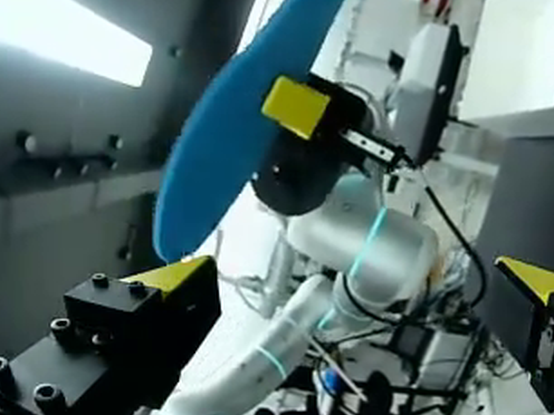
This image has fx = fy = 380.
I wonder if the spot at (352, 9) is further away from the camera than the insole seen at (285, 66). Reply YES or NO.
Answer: YES
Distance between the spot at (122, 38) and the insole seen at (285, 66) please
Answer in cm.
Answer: 225.8 cm
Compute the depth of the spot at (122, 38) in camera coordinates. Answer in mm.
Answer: 2029 mm
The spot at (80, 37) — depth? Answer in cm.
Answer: 163.6 cm
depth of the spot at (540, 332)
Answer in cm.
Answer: 7.4 cm
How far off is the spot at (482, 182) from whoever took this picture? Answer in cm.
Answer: 247.7 cm
